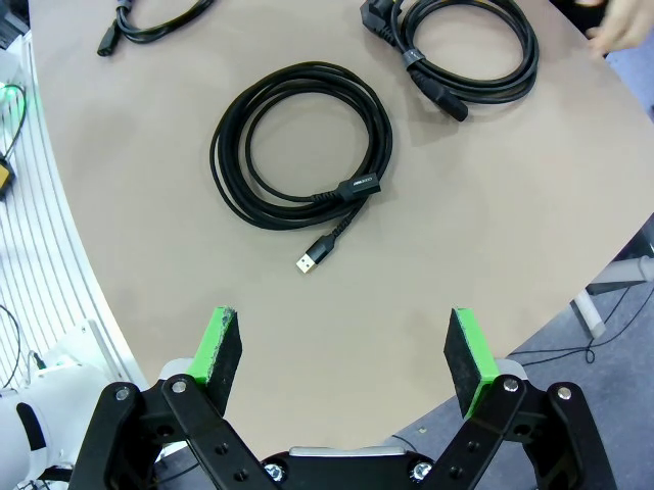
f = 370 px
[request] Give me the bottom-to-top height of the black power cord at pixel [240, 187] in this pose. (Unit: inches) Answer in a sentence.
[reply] I'd say 1.1 inches.
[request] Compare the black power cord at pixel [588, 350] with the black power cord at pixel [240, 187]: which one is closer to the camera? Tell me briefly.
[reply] The black power cord at pixel [240, 187], it seems.
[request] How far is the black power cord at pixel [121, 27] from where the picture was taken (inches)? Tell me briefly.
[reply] Looks like 13.9 inches.
